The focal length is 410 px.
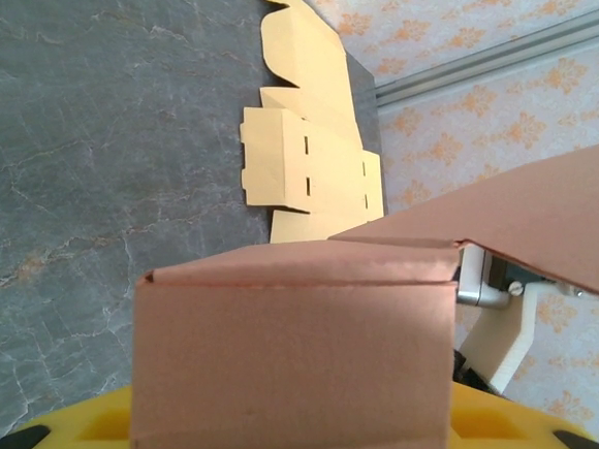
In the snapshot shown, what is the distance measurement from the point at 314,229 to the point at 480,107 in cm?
43.2

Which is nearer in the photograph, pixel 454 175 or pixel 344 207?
pixel 344 207

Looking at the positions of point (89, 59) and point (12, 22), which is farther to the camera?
point (89, 59)

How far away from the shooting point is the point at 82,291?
0.243 meters

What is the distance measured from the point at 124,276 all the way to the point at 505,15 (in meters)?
0.627

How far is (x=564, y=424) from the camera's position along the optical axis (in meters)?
0.064

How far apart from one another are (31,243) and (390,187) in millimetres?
631

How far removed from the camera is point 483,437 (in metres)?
0.068

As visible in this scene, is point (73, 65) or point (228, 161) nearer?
point (73, 65)

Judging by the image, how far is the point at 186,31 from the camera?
0.352m

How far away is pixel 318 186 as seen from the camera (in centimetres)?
45.3

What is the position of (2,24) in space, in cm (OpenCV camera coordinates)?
(-16.9, -11.4, 22.9)

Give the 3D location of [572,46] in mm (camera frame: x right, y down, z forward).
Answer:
(408, -265, 616)

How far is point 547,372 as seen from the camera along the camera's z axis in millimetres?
580

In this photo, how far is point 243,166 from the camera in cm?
39.1

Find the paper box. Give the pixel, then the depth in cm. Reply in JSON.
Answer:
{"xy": [292, 369], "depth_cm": 5.1}

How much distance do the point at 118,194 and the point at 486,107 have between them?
24.56 inches

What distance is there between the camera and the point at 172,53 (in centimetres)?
33.5
